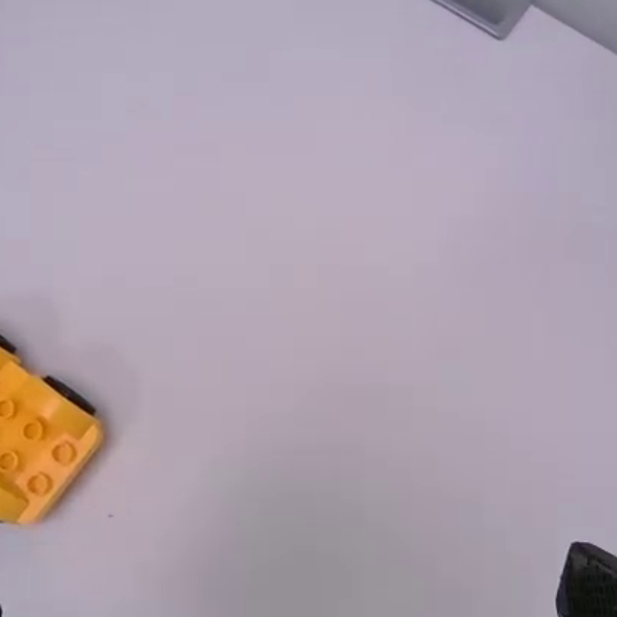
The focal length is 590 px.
distance from camera to the paler yellow block located at (15, 435) (centimetres) = 25
the paler yellow block located at (15, 435) horizontal offset from tool tip (centimetres) = left by 11
